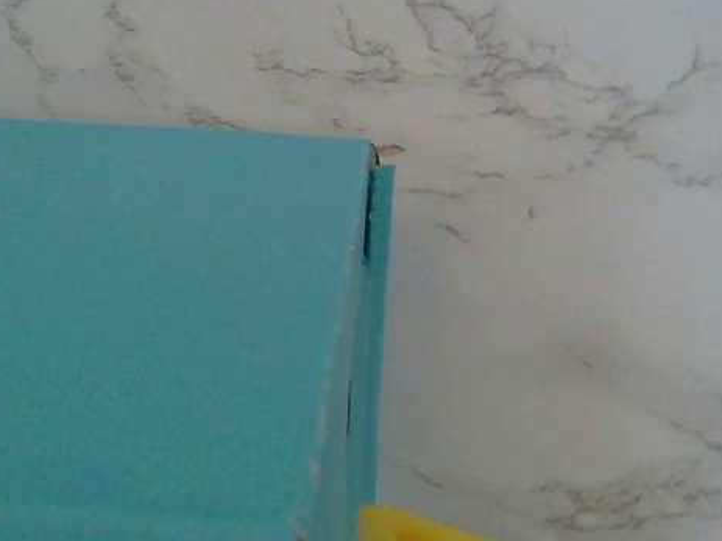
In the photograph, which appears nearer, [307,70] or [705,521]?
[705,521]

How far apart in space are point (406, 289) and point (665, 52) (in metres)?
0.115

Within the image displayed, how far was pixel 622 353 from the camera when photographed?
0.572 ft

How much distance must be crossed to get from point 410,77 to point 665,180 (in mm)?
83

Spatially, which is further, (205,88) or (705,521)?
(205,88)

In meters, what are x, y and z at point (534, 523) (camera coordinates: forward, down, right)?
(0.159, 0.065, 0.045)

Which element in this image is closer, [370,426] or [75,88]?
[370,426]

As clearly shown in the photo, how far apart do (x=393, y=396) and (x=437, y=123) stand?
8.6cm

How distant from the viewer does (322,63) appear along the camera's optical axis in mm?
202

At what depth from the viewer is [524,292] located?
0.179m

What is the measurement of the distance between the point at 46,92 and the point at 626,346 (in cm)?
19.5

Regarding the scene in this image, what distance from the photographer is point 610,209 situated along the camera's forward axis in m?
0.188

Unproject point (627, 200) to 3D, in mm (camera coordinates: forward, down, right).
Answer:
(189, -21, 78)

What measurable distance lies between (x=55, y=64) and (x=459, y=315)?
15.5 centimetres

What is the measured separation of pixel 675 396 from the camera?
6.73 inches

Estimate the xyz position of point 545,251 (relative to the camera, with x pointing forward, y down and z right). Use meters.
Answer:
(0.183, -0.005, 0.053)

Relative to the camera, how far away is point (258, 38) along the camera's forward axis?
0.204 metres

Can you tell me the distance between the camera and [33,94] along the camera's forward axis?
0.196 m

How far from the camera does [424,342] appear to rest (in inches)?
6.83

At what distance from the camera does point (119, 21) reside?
20.6 cm
